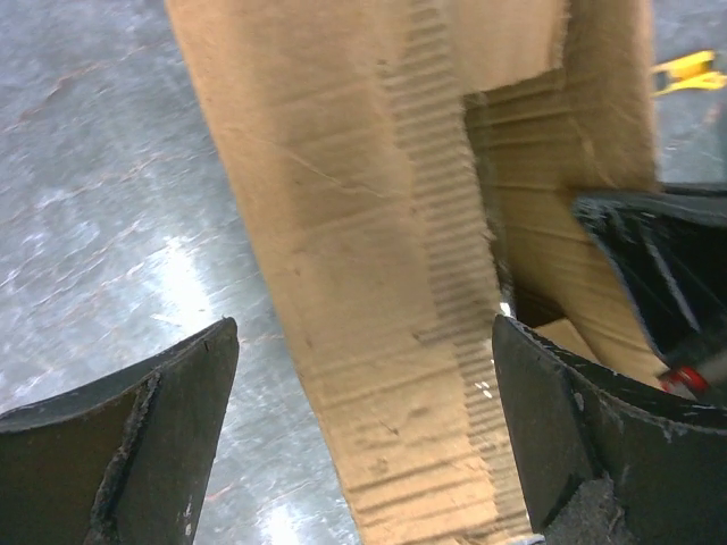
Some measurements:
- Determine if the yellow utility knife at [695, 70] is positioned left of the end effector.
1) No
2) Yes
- 1)
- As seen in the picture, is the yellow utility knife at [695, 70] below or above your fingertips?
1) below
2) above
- 2)
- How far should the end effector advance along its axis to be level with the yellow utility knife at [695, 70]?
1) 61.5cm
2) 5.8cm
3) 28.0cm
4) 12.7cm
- 3)
